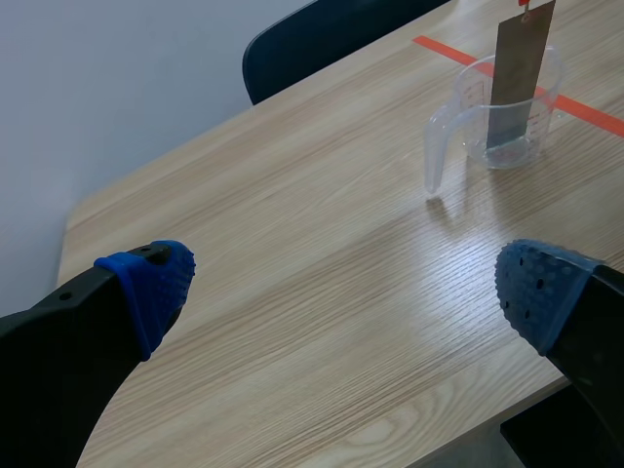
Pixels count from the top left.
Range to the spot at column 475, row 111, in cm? 33.9 centimetres
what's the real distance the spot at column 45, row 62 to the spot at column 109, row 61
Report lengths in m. 0.092 metres
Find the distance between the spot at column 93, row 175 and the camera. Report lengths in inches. 26.6 inches
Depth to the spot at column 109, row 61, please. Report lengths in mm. 641 millimetres
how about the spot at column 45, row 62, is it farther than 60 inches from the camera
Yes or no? No
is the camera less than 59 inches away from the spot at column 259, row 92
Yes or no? Yes
